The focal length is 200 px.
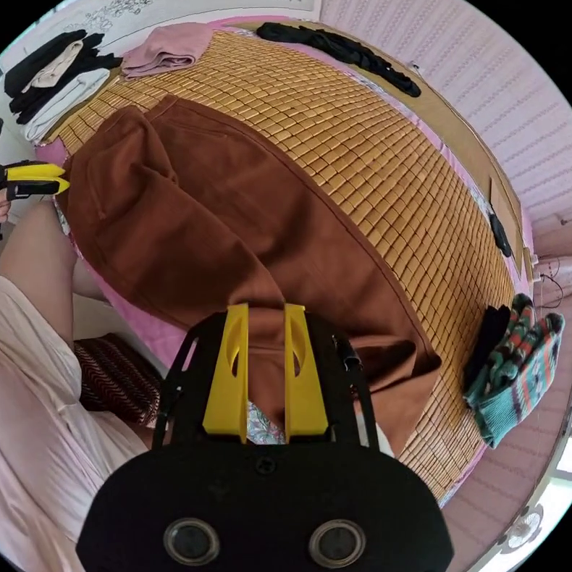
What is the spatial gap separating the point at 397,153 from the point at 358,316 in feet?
1.315

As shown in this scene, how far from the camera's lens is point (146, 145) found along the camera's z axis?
21.3cm

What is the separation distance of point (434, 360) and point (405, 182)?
0.354 meters

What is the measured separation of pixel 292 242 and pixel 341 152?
231 mm

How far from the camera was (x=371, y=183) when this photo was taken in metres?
0.339

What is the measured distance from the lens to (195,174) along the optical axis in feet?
0.817

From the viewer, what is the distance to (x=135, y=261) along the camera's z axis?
0.196 metres

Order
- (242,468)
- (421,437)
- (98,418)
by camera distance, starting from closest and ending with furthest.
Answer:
(242,468), (98,418), (421,437)

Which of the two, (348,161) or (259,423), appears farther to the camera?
(348,161)

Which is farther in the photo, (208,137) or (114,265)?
(208,137)

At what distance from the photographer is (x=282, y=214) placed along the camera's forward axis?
0.898 ft

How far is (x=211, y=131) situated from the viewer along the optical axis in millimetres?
264

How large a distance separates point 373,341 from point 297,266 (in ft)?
0.474

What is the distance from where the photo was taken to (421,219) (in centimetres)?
35.3

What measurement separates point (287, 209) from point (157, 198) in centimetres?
17.1

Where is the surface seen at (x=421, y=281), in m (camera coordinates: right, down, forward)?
(0.245, -0.014, 0.326)

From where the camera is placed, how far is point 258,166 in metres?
0.277

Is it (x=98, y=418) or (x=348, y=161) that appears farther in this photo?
(x=348, y=161)

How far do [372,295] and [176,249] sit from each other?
10.60 inches

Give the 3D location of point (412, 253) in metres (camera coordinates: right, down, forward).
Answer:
(0.229, -0.062, 0.331)

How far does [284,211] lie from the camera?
0.903ft

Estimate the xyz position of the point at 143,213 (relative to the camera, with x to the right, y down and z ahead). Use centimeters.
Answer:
(-16.7, -9.1, 19.8)

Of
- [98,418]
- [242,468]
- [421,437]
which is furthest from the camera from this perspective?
[421,437]
